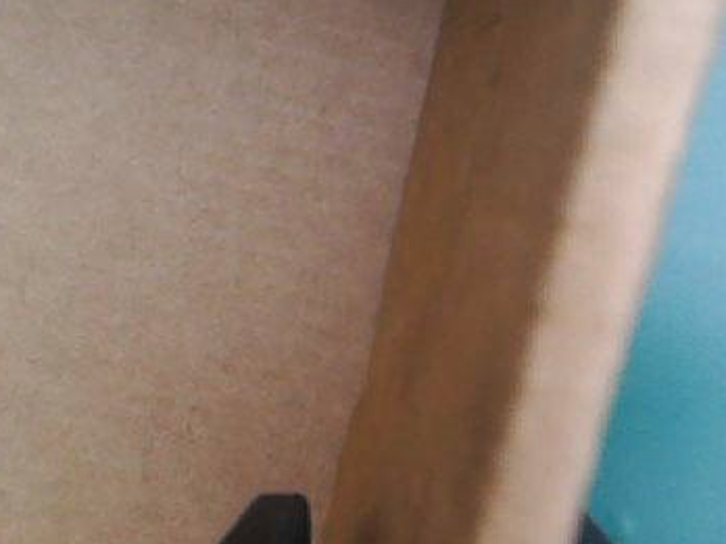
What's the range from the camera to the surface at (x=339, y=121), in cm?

14.8 cm

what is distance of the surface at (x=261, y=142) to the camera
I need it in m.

0.150 m

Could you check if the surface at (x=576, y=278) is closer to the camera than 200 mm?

yes

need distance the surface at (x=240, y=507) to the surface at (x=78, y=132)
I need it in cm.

6.1 cm

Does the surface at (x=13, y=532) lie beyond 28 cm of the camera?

no

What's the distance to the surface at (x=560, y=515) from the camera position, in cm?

6.7 cm

